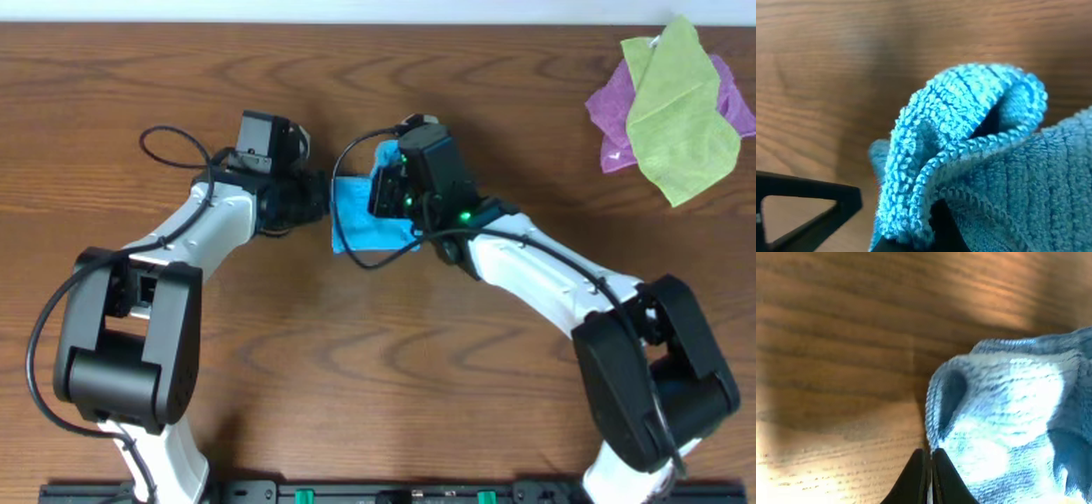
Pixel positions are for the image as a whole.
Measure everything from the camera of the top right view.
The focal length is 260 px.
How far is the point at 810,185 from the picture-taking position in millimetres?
151

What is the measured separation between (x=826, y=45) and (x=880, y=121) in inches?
5.02

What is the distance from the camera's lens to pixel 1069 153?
0.396 feet

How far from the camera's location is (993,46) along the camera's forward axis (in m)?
0.20

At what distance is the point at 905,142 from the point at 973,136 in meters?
0.03

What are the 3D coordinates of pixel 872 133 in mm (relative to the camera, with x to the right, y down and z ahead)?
(-46, 7, 229)

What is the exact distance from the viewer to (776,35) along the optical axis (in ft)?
1.12

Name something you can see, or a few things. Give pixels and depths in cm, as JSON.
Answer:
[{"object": "cloth", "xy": [1002, 178], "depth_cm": 11.6}]

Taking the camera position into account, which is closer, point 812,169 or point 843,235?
point 843,235

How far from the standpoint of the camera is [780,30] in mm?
338

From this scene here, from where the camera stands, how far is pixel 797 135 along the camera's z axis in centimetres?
27.4

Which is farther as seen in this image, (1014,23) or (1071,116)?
(1014,23)

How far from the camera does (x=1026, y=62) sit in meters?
0.18

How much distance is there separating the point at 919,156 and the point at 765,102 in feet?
1.00

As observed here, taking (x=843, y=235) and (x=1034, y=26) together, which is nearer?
(x=1034, y=26)

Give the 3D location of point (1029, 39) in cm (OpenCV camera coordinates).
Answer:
(7.7, -6.3, 18.5)

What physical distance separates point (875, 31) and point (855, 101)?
0.07m

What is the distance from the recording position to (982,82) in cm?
9.2
